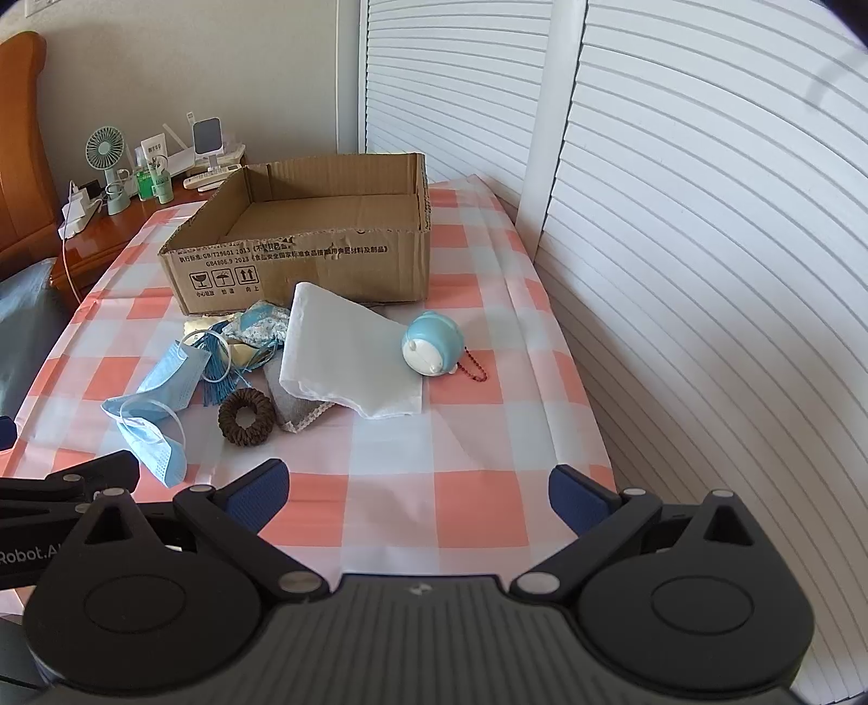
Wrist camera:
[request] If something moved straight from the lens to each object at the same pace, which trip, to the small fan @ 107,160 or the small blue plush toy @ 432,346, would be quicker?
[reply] the small blue plush toy
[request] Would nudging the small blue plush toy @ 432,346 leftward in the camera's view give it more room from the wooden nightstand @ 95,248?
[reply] no
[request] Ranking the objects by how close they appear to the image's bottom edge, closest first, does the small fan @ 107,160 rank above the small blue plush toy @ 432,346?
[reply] no
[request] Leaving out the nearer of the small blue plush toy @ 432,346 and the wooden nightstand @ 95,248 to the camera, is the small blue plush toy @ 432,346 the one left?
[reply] no
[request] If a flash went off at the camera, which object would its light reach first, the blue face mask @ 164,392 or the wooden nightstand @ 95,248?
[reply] the blue face mask
